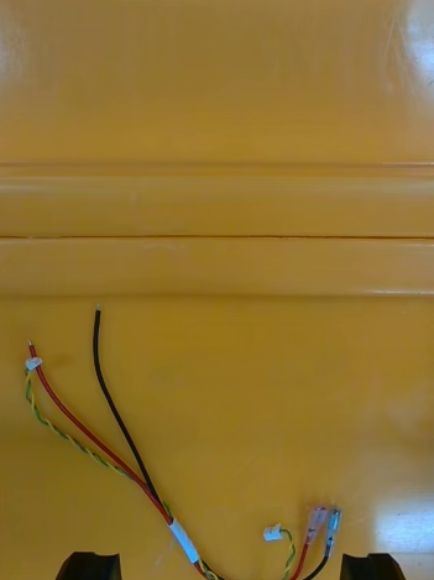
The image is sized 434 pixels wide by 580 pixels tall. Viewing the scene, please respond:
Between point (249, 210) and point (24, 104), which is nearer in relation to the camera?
point (249, 210)

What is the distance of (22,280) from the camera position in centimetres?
12.9

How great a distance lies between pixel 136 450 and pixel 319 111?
15.5 centimetres

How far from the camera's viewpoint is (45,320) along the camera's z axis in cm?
19.9

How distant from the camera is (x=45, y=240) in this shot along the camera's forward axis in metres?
0.127

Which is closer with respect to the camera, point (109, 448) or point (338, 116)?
point (338, 116)

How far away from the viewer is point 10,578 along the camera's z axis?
0.743 feet

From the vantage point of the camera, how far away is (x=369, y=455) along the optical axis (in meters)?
0.208

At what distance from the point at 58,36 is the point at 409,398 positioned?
19.3 cm

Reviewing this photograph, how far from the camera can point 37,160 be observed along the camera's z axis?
185 mm

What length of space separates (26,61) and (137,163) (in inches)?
2.00

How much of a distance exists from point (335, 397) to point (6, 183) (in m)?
0.147

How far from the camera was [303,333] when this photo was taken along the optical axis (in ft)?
0.647

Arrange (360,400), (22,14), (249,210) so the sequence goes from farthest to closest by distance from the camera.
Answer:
(360,400) > (22,14) > (249,210)

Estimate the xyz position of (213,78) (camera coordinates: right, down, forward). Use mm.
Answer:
(-1, -74, 178)

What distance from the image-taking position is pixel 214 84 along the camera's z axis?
179 millimetres

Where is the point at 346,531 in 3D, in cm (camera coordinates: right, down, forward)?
(6.0, 11.2, 21.6)

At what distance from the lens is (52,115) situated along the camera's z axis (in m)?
0.182

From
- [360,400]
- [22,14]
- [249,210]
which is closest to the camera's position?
[249,210]

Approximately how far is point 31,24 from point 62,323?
10.7cm

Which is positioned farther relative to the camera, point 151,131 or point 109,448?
point 109,448

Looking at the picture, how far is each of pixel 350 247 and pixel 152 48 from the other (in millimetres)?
105

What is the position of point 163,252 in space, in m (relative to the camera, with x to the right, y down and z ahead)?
(-0.014, -0.009, 0.127)
